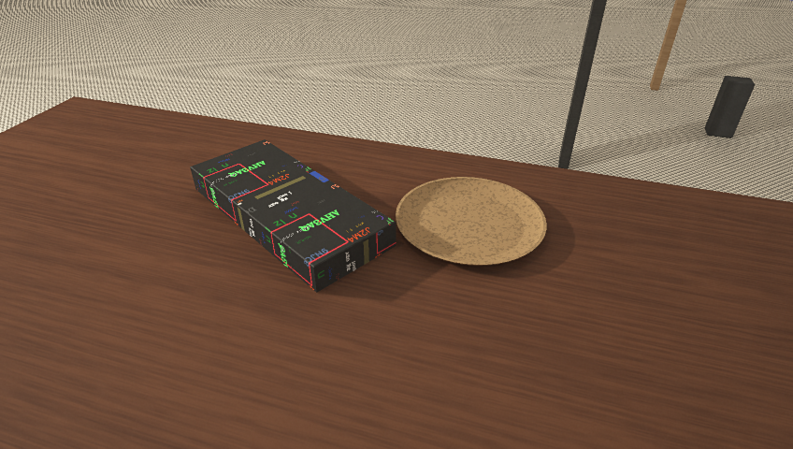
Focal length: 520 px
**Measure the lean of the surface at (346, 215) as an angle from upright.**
90°

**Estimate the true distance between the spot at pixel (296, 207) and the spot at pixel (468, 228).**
15.9cm

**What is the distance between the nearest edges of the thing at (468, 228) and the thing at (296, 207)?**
0.7cm

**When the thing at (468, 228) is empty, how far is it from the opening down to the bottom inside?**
0.9cm

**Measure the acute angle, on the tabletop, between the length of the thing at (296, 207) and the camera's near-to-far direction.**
43°

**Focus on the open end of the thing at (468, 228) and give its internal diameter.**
13.4cm

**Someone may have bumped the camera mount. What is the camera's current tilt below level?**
36°

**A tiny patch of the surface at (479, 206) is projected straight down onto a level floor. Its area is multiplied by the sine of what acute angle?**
90°

